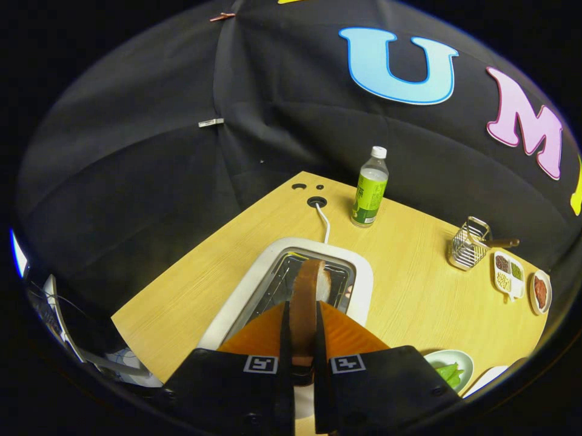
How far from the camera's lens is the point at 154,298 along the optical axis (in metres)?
0.327

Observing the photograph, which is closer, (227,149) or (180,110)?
(180,110)

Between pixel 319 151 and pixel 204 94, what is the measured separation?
492 millimetres

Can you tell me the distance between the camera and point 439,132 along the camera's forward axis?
366mm

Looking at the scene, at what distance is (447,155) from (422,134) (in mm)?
96

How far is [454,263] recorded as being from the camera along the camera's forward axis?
1.084 feet

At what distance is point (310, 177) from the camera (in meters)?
0.698

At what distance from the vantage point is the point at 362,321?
0.135 m

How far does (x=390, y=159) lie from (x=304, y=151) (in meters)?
0.304

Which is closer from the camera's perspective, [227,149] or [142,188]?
[142,188]

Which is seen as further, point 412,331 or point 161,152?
point 161,152

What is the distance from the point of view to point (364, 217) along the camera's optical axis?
445 millimetres

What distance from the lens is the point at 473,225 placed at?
32.9cm

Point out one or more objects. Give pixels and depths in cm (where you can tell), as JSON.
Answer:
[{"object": "wooden table", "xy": [414, 290], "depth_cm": 31.0}, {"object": "white toaster", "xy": [299, 266]}, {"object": "green-labelled plastic bottle", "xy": [370, 189], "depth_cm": 39.4}, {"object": "divided white dish", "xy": [508, 275]}, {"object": "wire basket", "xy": [468, 245]}, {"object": "small plate", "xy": [541, 291]}]

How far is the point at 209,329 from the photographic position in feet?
0.422

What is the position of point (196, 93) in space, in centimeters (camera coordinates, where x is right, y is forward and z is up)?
(-33.8, 49.4, 49.6)

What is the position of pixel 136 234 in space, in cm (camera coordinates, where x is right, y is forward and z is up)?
(-52.7, 51.9, -5.4)

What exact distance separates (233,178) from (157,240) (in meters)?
0.420
